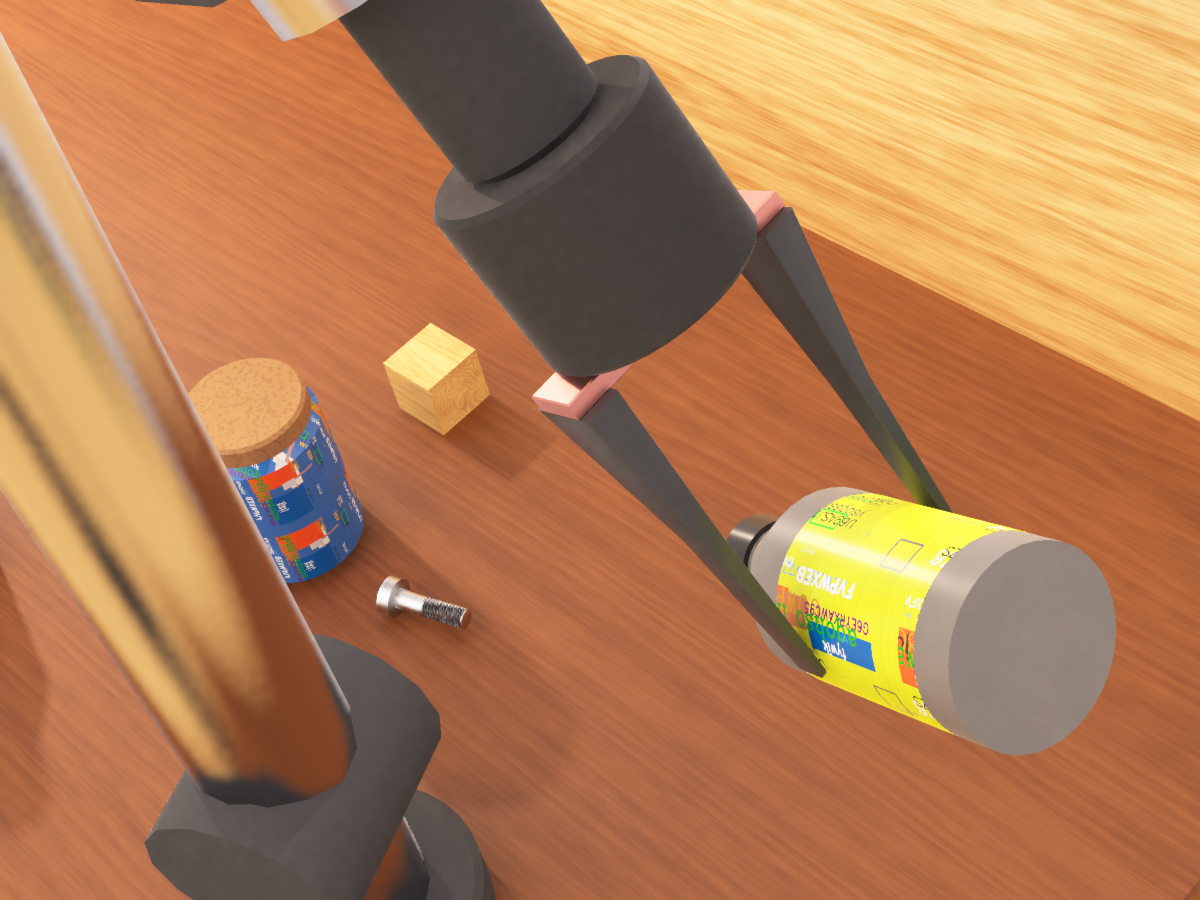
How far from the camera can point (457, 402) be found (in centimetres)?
116.9

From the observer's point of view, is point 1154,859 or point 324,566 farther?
point 324,566

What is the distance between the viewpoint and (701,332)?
46.98 inches

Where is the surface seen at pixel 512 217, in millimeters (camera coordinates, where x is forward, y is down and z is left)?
(482, -59, 22)

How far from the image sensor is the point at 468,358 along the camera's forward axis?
115.8cm

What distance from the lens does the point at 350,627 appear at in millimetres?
1086

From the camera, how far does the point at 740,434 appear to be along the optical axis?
1.13 m

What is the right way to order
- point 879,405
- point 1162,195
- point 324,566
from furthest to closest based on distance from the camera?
point 1162,195, point 324,566, point 879,405

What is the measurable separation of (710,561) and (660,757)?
18.09 inches

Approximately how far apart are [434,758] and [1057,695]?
0.54 metres

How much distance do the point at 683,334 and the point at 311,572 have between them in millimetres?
278

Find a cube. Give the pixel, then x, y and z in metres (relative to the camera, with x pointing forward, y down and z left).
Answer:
(437, 378), at (1.148, -0.043, 0.098)

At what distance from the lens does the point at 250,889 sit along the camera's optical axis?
0.83 meters

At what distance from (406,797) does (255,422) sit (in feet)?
0.88

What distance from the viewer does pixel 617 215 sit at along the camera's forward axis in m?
0.48

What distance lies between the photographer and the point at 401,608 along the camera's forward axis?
107.5 cm

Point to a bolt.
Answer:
(407, 600)

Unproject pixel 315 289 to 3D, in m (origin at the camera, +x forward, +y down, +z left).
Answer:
(1.282, -0.108, 0.192)

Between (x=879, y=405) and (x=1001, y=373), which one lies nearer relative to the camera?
(x=879, y=405)
